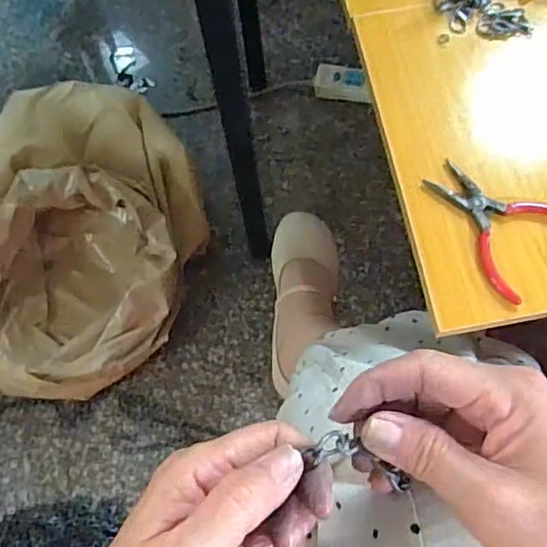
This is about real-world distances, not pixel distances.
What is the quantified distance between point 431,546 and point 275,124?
93.8cm

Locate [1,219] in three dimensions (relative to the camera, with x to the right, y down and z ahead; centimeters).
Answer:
(-39.9, -7.8, 89.4)

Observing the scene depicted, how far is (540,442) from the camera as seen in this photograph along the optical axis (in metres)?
0.21

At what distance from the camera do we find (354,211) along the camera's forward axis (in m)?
1.02

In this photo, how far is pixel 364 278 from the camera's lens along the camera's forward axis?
98.1cm

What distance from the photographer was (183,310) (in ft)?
3.17

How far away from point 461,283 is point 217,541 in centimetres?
28.4

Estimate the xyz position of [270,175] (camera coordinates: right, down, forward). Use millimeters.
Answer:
(-4, -173, 1060)

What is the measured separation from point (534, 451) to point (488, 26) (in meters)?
0.42

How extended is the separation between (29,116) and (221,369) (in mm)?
504

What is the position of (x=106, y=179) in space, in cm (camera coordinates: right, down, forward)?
(-24.4, -13.8, 88.7)

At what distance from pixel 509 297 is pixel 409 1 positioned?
0.933 ft

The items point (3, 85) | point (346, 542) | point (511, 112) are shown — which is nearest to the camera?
point (346, 542)

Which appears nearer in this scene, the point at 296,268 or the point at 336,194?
the point at 296,268

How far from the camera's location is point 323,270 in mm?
743

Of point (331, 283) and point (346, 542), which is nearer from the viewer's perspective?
point (346, 542)

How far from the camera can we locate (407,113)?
1.597 ft

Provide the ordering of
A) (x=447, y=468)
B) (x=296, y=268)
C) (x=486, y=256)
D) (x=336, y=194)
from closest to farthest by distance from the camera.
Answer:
(x=447, y=468)
(x=486, y=256)
(x=296, y=268)
(x=336, y=194)

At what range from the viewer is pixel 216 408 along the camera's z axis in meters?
0.91

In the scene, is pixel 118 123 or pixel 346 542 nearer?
pixel 346 542

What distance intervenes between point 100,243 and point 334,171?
0.42 m

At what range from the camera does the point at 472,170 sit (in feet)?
1.52

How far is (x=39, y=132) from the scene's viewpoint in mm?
961
